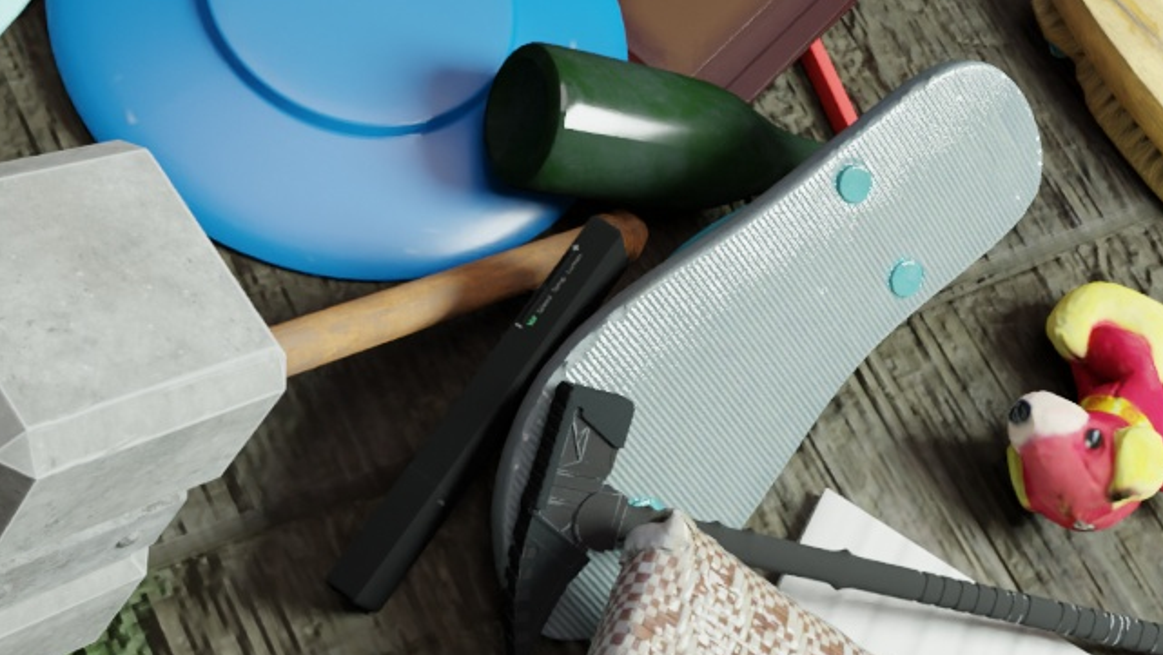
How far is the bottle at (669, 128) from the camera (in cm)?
66.5
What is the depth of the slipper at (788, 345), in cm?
60.8
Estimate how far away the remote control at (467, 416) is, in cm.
56.0
